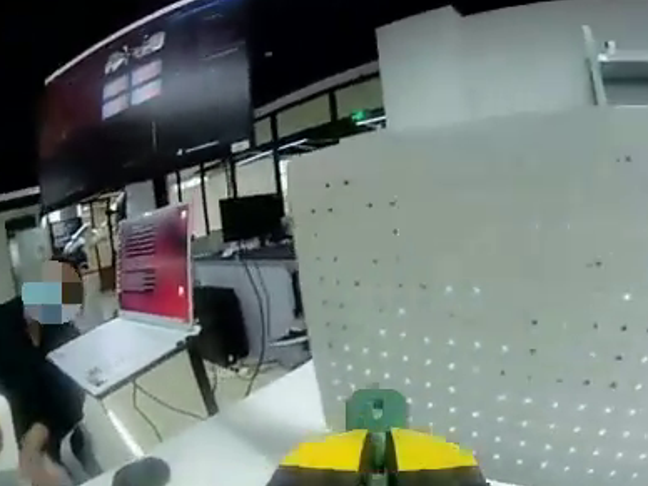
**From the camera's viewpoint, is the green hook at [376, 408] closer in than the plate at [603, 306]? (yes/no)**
Yes.

